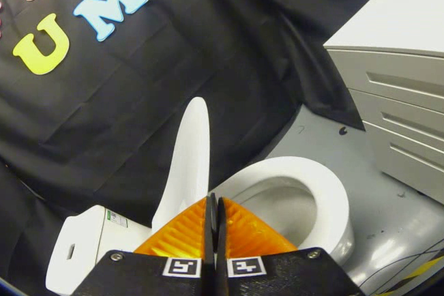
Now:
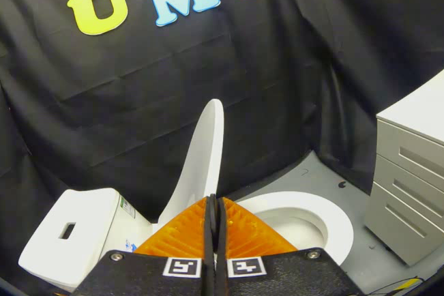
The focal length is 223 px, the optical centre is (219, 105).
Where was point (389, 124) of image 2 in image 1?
[344, 50]
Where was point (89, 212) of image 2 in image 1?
[84, 232]
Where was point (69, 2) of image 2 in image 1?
[14, 51]
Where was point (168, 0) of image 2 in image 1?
[100, 14]
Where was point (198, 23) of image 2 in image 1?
[136, 24]
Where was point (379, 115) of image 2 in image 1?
[327, 45]
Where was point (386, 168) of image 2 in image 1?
[367, 102]
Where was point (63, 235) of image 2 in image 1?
[68, 256]
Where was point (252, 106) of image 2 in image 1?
[221, 83]
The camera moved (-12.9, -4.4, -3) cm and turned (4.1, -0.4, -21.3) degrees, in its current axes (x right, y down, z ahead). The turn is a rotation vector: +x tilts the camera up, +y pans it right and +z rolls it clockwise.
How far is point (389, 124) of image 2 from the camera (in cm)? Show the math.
In image 1: (344, 50)
Lens distortion: too large to triangulate
Estimated depth ≈ 39.9 cm
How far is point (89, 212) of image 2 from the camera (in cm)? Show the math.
In image 1: (84, 232)
Lens distortion: too large to triangulate
Estimated depth ≈ 36.9 cm
